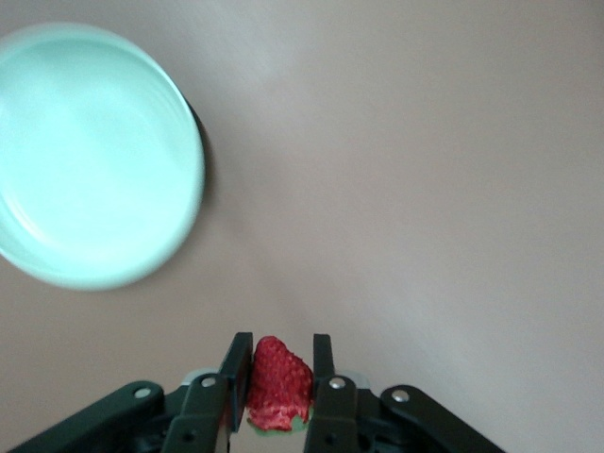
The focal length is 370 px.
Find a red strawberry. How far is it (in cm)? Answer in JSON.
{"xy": [279, 395], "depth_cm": 13.5}
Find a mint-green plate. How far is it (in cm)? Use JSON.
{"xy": [101, 153], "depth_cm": 30.5}
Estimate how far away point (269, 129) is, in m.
0.30
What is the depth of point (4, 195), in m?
0.30
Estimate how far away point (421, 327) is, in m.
0.32
